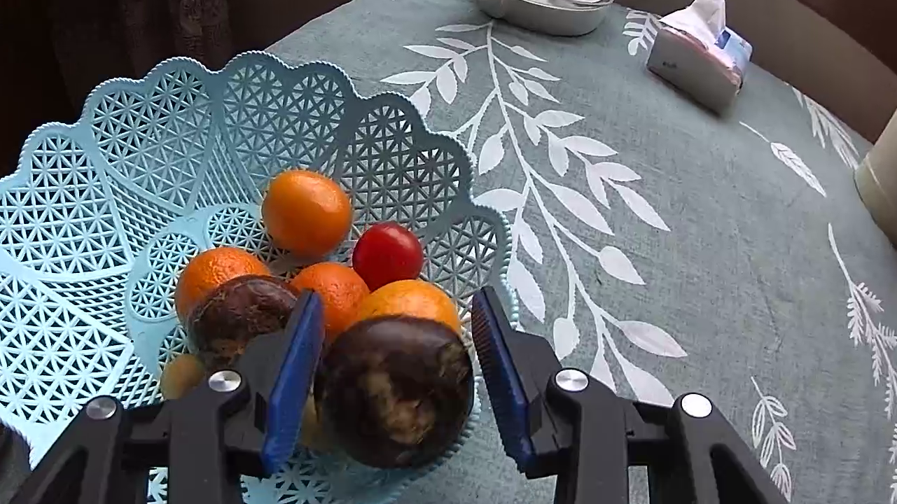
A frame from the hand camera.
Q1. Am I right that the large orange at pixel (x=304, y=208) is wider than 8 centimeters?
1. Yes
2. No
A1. 2

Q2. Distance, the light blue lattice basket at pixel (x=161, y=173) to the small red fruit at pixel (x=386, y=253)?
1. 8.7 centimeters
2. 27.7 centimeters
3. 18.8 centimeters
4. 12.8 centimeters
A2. 4

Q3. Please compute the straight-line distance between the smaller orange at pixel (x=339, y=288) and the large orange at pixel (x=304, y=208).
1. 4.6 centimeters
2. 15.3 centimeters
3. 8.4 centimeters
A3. 1

